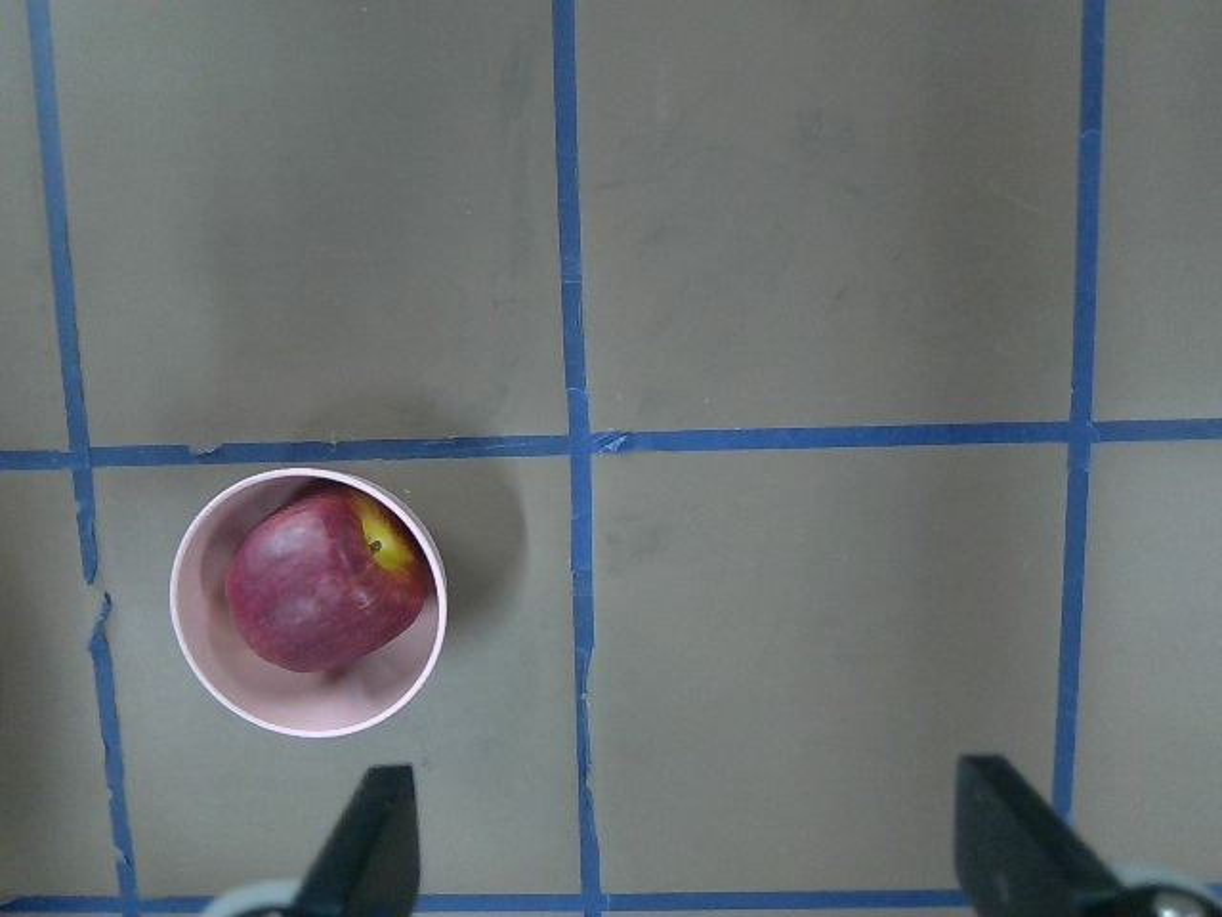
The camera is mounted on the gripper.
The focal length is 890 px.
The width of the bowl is 116 millimeters.
